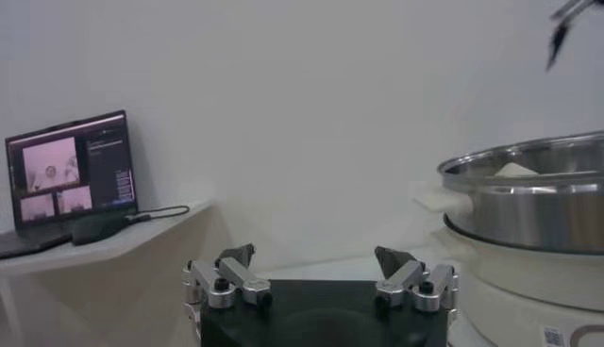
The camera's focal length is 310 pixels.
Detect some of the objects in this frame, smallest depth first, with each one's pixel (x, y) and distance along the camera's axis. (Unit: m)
white electric steamer pot: [524, 220], 0.305 m
white food piece: [511, 170], 0.447 m
black laptop: [63, 177], 0.776 m

